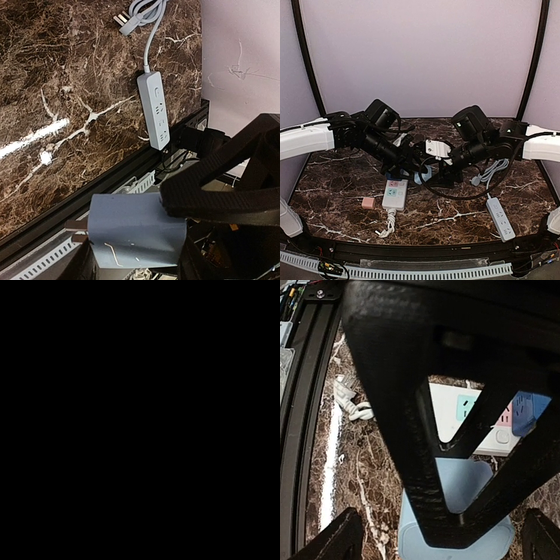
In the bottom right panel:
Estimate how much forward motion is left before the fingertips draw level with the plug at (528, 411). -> 0.173 m
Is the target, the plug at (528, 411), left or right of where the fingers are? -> right
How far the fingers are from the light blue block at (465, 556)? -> 0.016 m
